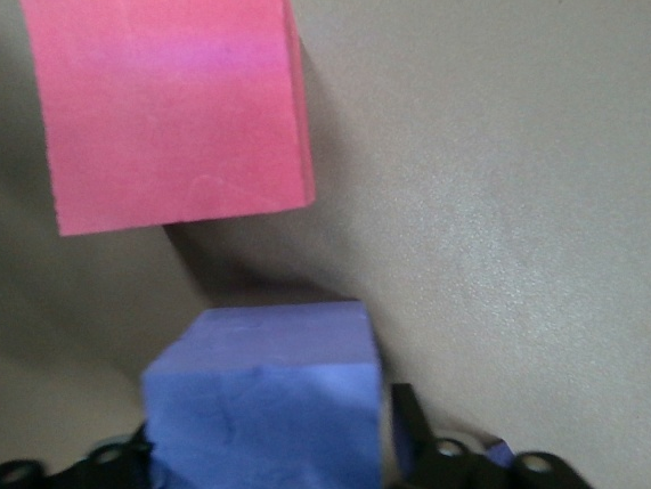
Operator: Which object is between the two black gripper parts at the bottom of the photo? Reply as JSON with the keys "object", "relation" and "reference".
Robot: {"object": "blue block", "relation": "between", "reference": "black gripper parts"}
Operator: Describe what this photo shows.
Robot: A pink block and a blue block are seen close up against a plain greyish surface. Black gripper parts are visible along the bottom edge, on either side of the blue block. The blocks cast dark shadows on the surface.
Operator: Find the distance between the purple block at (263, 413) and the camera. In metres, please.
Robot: 0.106m
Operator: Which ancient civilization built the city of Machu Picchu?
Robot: The Inca civilization built Machu Picchu.
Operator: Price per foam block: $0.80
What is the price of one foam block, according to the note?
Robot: $0.80
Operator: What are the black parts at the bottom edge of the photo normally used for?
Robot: Gripping and holding objects
